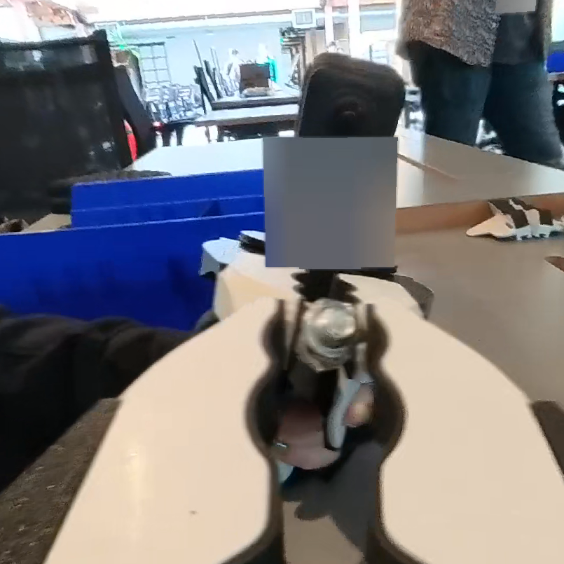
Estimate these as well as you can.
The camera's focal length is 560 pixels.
**please estimate depth for the point at [462, 297]
Measure in cm.**
47.3 centimeters

**Where along the depth axis is the point at [298, 422], counting from the camera? Measure in cm.**
22.6 centimeters

**Tell me the distance from the viewpoint to the point at [539, 335]. Measure in cm.**
38.8 centimeters

**How much larger is the depth of the point at [59, 295] than that of the point at [193, 529]? Measure in cm.**
32.3 centimeters

**Distance of the point at [289, 464] from the lens? Measure in cm.**
24.3 centimeters

**From where this photo was taken, how far away is the point at [503, 291]? Measure in cm.**
47.9 centimeters

